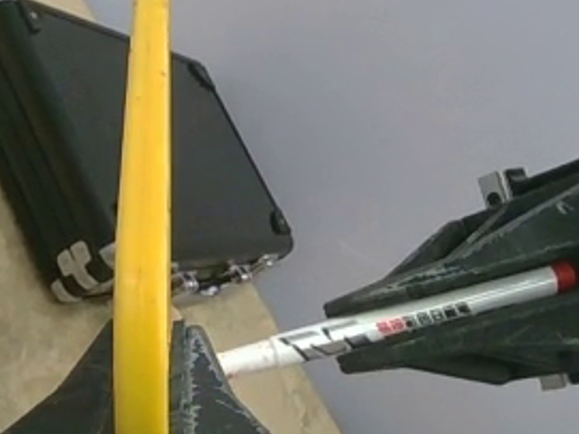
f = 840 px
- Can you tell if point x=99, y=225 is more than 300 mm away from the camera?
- Yep.
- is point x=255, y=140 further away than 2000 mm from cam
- Nope.
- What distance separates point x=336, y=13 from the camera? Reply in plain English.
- Estimated at 771 mm.
